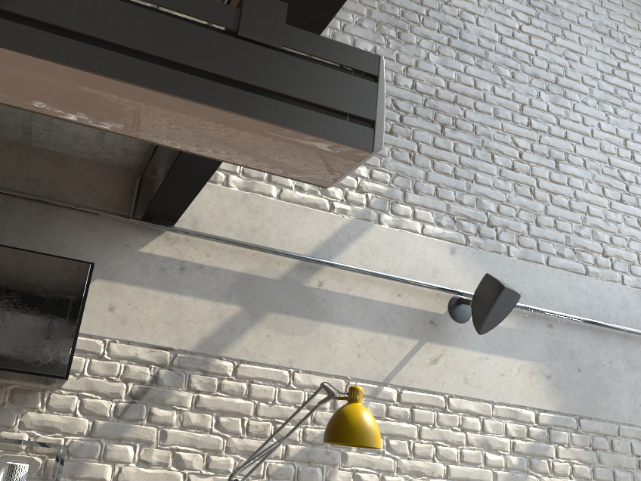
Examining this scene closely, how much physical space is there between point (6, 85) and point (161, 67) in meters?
0.15

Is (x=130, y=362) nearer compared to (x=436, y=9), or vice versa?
(x=130, y=362)

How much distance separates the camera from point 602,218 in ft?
13.5

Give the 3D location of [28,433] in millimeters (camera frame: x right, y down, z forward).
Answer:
(-1114, 735, 2564)

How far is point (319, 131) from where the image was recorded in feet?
2.20

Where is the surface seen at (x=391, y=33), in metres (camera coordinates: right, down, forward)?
(0.41, -1.19, 3.81)

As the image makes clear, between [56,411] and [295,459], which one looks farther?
[295,459]

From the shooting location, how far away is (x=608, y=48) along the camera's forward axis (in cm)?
455

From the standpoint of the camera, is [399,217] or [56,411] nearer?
[56,411]

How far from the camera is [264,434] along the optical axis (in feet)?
9.61

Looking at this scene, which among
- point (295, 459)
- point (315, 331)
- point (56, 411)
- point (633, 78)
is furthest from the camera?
point (633, 78)

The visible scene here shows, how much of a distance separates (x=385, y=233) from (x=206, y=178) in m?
1.27

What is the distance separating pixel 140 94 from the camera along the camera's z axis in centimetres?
62

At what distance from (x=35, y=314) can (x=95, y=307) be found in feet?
1.51

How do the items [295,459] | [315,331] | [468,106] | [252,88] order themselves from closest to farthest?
[252,88]
[295,459]
[315,331]
[468,106]

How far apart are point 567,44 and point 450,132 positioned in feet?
4.15

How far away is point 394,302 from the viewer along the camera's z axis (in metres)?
3.36

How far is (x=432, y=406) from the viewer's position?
3.30 metres

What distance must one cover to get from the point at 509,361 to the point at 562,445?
495 mm

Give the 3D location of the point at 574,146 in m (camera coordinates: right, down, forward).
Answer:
(1.58, -0.59, 4.17)

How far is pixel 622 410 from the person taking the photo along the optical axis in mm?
3761

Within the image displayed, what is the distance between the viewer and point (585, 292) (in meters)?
3.88

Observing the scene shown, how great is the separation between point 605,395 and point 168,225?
8.26 ft
